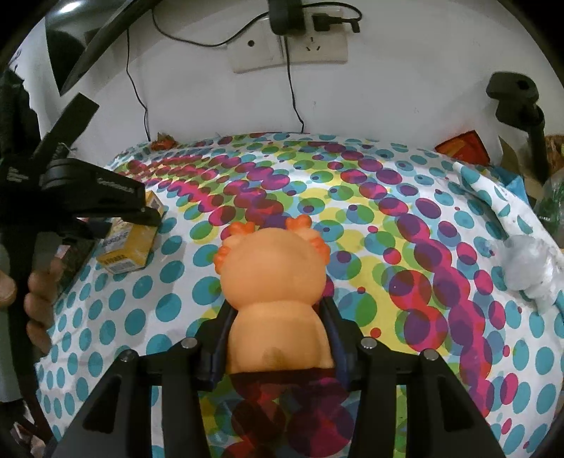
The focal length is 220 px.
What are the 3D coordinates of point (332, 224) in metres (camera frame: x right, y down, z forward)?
(0.045, -0.015, 0.172)

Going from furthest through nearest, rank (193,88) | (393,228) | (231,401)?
(193,88)
(393,228)
(231,401)

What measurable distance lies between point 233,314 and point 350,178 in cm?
18.1

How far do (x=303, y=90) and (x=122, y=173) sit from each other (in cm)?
39.2

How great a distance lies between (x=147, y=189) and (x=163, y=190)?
4.0 cm

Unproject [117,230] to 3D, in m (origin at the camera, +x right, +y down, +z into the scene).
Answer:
(-0.163, -0.013, 0.176)

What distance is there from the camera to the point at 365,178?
206mm

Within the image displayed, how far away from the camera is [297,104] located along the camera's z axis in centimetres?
27.1

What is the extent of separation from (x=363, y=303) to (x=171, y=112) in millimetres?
467

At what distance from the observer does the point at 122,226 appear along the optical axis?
17.8cm

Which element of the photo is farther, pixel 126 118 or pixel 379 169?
pixel 126 118

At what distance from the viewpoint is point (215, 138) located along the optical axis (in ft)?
1.171

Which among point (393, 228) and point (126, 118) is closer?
point (393, 228)

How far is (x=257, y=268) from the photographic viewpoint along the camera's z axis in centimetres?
9.1

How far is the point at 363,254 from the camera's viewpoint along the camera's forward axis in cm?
14.8

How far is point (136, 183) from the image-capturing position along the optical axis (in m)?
0.131

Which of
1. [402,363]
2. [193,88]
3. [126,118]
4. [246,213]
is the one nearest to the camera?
[402,363]

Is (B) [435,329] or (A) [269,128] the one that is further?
(A) [269,128]

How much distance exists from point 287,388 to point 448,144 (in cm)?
33.8

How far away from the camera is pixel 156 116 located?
0.364 meters

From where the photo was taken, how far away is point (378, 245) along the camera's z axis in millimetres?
151

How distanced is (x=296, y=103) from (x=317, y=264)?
275 mm

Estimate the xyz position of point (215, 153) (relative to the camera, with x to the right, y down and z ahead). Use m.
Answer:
(-0.098, -0.140, 0.308)
